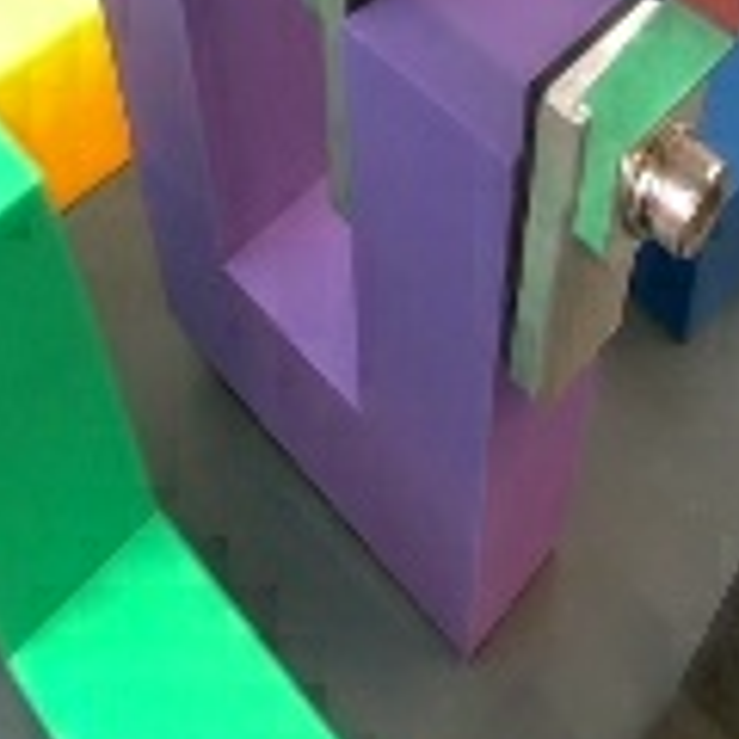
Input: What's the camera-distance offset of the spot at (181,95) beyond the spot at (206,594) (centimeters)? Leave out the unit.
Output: 3.9
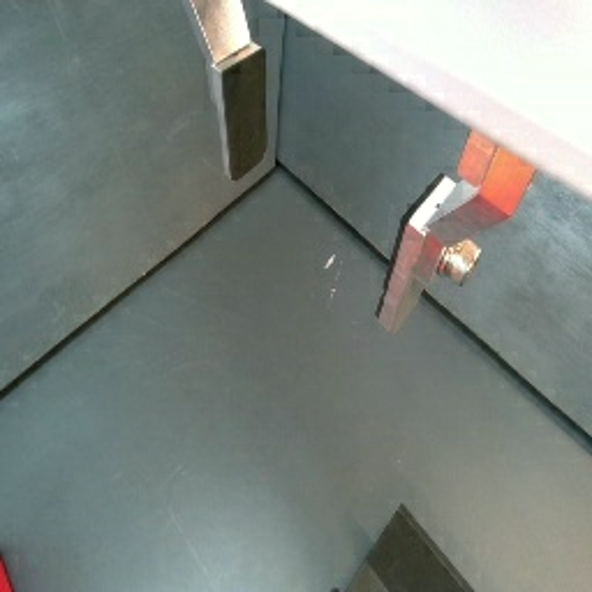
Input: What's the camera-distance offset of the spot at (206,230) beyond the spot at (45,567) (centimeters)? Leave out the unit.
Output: 14.5
